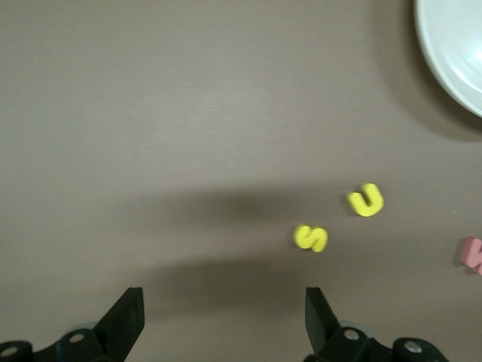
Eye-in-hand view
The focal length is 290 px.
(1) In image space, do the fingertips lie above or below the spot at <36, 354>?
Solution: above
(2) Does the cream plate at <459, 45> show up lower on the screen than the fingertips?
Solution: no
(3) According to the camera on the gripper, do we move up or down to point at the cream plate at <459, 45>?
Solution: up
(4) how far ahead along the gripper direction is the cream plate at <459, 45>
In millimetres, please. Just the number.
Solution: 81
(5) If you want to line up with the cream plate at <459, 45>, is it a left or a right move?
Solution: right
